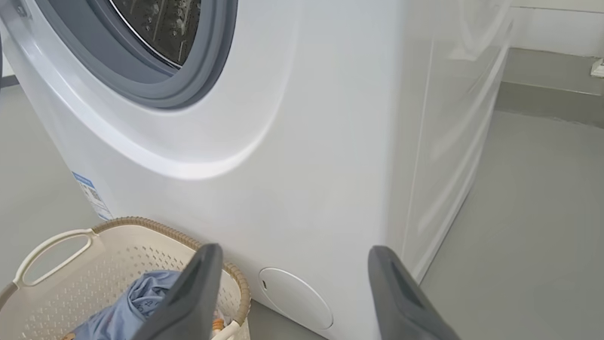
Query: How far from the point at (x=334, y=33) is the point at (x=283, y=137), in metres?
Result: 0.095 m
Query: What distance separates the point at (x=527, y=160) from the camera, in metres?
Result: 0.795 m
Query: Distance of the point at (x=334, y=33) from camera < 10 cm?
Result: no
